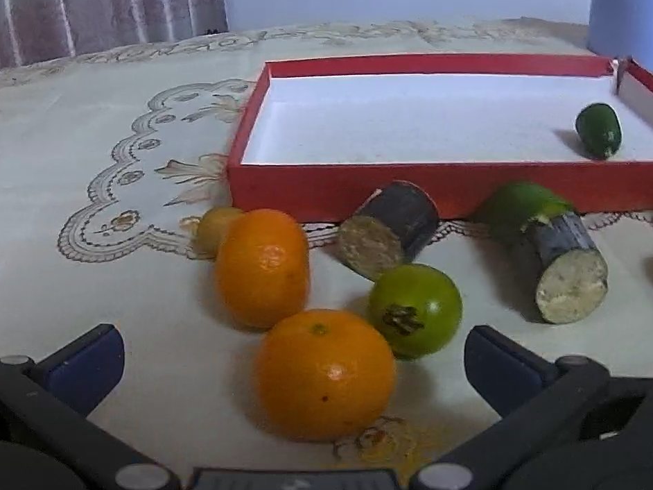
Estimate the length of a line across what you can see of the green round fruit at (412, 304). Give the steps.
True size: about 3.4 cm
Edge pixels: (387, 271), (445, 346)
Apparent size = sqrt((445 - 387)^2 + (346 - 271)^2) = 95 px
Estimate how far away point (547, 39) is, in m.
0.576
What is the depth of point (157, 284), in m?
0.228
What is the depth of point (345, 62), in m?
0.399
